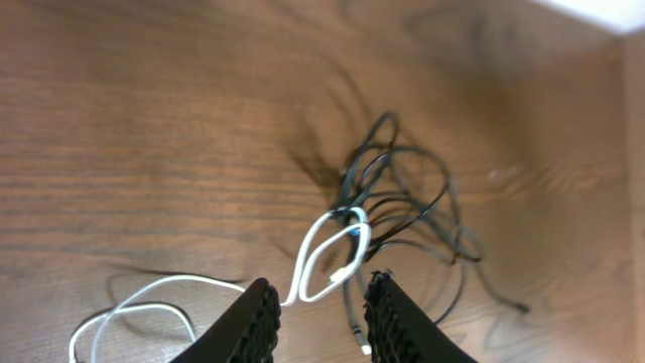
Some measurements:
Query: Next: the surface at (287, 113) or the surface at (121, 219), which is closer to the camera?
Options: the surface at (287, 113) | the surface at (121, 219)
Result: the surface at (121, 219)
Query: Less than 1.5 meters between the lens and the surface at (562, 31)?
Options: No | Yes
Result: Yes
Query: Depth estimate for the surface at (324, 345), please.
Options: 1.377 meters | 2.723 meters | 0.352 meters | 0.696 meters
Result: 0.352 meters
